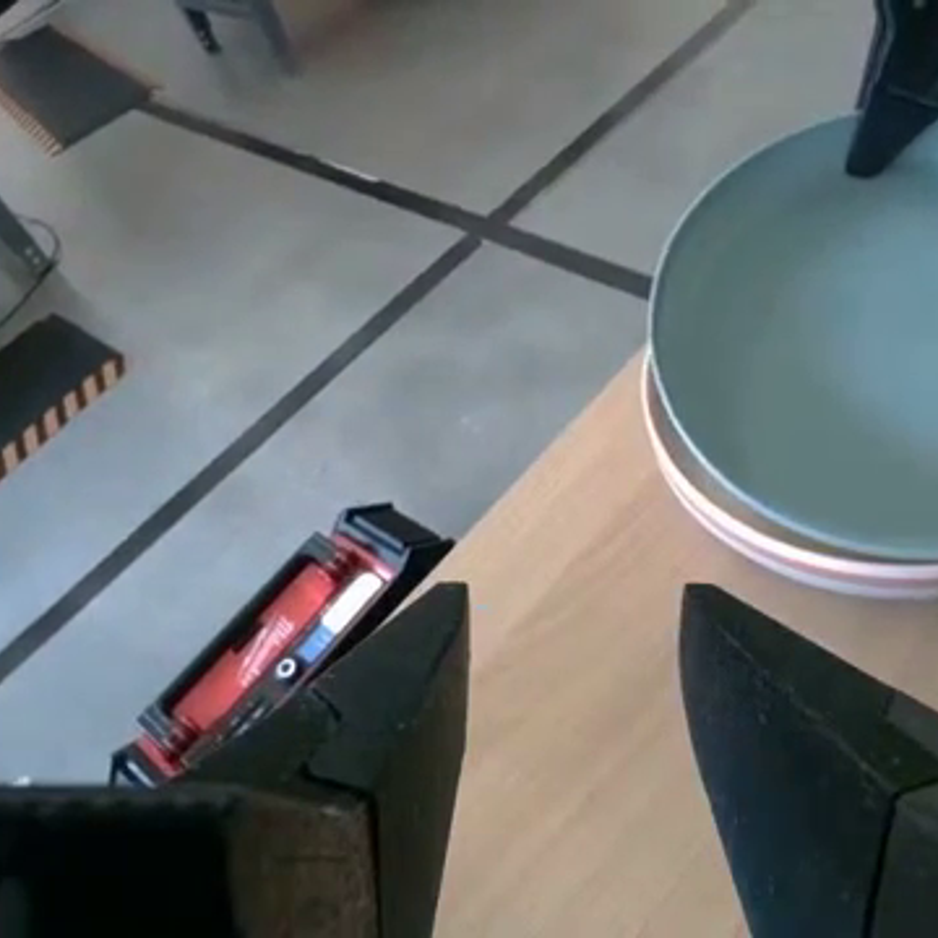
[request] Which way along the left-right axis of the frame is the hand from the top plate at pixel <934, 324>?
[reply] Left
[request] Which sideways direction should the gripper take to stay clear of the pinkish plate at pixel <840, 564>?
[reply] Left
